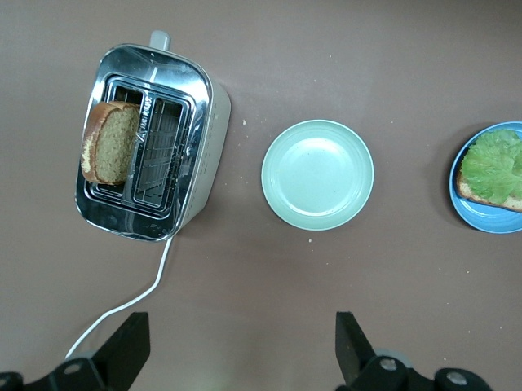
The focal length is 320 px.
Find the gripper displacement, left-right and up-down in the camera view, that aligns it with the toaster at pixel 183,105. [centimeters] Round it. Return JSON. Use signs: + is right and down.
=> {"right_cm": -9, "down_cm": -16}
Moving forward 10 cm along where it's aimed, does the hand stay short of the toaster? Return JSON.
=> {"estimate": true}
What direction, left or right, puts the gripper in line with the plate at pixel 318,164? Return JSON.
=> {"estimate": "right"}
